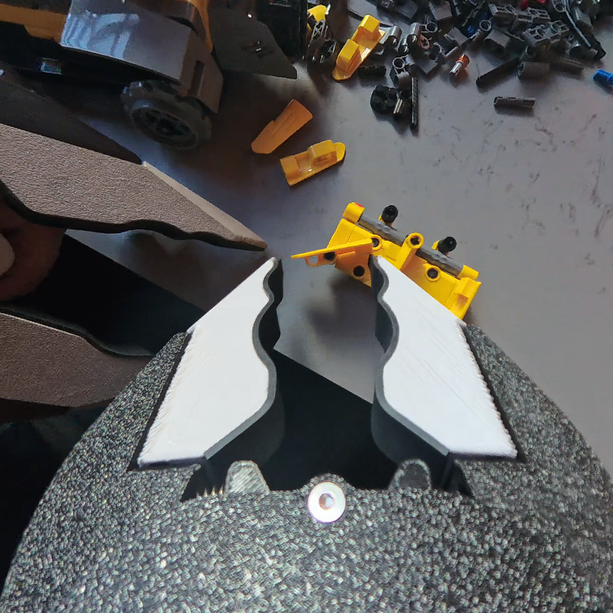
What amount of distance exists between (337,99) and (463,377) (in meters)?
0.178

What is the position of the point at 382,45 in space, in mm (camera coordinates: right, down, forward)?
(46, -157, 185)

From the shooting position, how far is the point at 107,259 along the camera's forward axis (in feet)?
0.587

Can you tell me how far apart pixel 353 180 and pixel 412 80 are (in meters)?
0.072

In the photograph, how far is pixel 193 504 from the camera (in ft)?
0.176

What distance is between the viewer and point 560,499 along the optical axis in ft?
0.177

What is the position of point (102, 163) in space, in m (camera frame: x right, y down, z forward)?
(-0.070, -0.050, 0.117)

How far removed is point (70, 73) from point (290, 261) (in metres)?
0.149

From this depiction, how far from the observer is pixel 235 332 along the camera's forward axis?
95 mm

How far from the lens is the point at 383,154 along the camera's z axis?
0.182m

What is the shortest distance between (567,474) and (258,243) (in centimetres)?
14.2

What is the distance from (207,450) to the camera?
0.214ft

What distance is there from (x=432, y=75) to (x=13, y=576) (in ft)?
0.838

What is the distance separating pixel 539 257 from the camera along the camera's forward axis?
17.4 centimetres

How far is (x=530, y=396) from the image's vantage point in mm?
71

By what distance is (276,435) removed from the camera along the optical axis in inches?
2.99

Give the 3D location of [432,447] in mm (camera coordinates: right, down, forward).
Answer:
(25, 28, 64)
